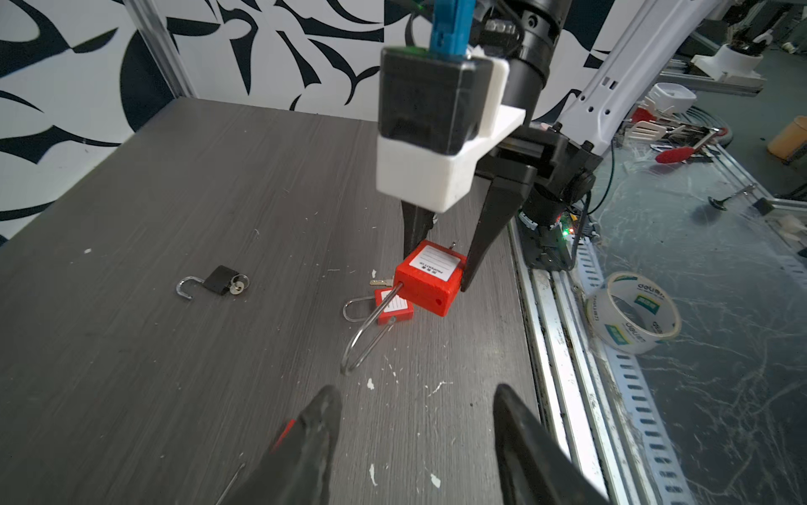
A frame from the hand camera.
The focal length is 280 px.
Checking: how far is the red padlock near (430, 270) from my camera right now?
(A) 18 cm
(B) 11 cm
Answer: A
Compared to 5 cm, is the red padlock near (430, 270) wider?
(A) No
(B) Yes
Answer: A
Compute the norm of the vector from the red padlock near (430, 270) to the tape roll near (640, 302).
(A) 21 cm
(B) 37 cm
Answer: B
